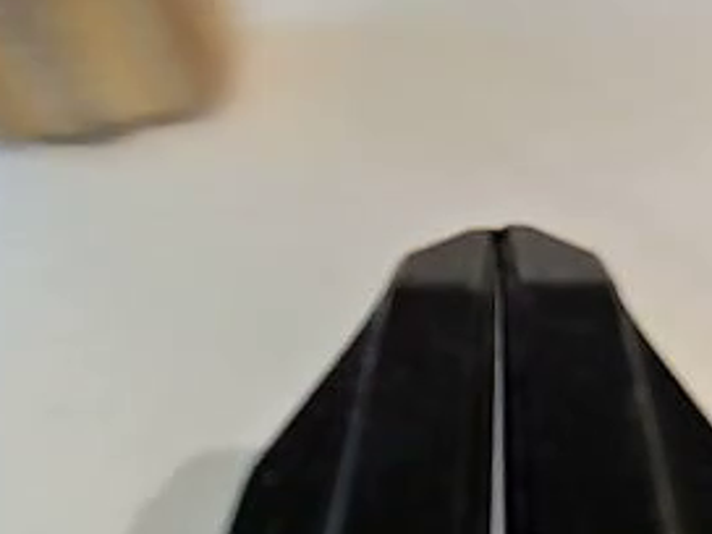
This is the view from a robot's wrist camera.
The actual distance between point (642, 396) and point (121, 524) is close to 7.8 centimeters.
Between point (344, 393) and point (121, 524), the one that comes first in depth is point (344, 393).
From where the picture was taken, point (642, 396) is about 6.4 centimeters away.
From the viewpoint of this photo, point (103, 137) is 15.0 centimeters away.
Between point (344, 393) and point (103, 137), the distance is 9.8 centimeters.
